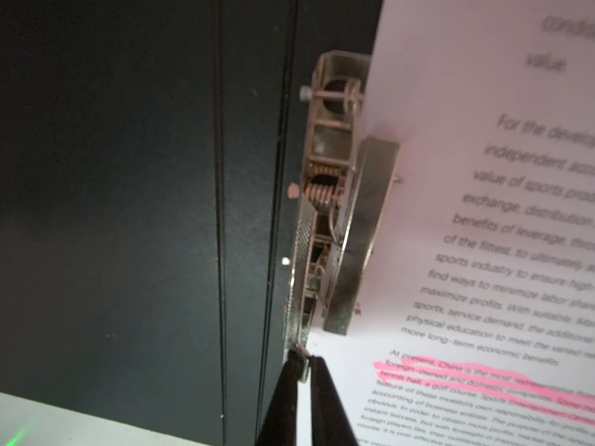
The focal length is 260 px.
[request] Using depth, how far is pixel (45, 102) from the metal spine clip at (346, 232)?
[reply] Approx. 9.8 cm
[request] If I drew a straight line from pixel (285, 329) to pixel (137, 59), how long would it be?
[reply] Approx. 9.9 cm
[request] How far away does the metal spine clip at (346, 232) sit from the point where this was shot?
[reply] Approx. 8.3 cm
